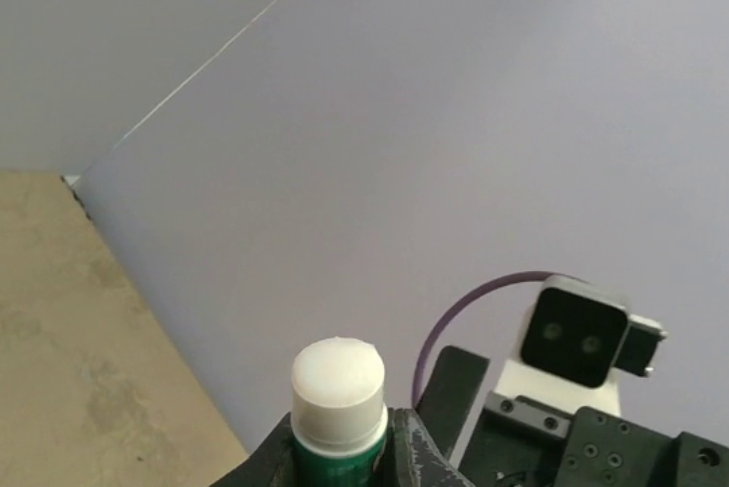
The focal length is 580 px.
Query: Could you estimate how far the small white cap at (340, 367) is from the camera in metres? Roughly is fine. Just the number.
Result: 0.11
